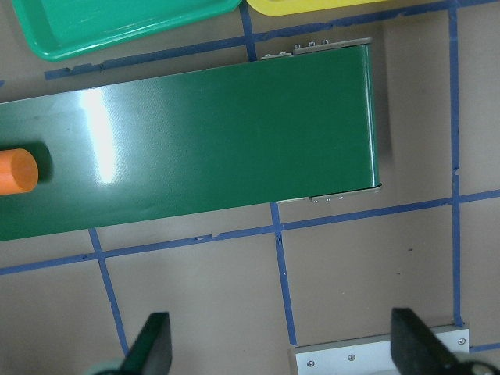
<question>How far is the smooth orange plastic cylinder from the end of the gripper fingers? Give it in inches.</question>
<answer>about 13.1 in</answer>
